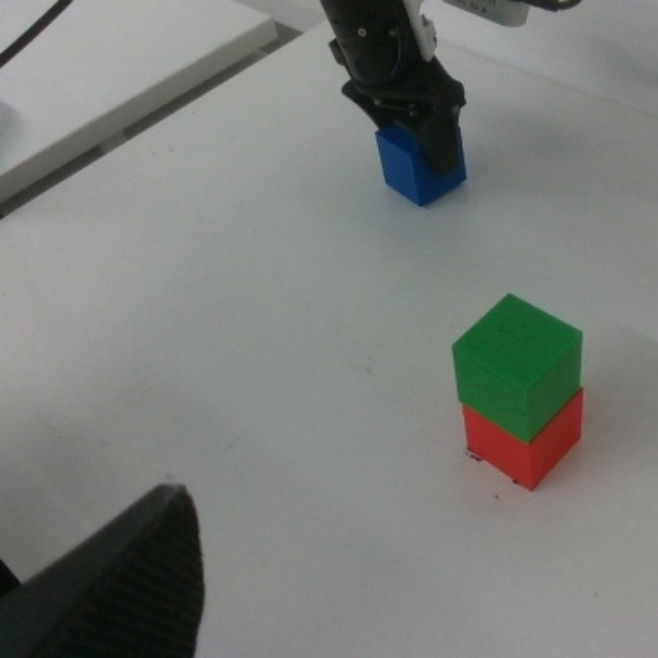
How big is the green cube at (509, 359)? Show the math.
True size ≈ 6.8 cm
Edges: (466, 331), (569, 398)
Apparent size = sqrt((569 - 466)^2 + (398 - 331)^2) = 123 px
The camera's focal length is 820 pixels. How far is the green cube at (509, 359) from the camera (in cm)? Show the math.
Distance = focal length * true size / apparent size = 820 * 6.8 / 123 = 45.3 cm
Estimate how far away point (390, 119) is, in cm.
65.5
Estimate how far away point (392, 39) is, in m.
0.564
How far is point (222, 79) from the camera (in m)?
0.920
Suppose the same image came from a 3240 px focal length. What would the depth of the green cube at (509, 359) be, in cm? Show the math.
Distance = focal length * true size / apparent size = 3240 * 6.8 / 123 = 179.1 cm
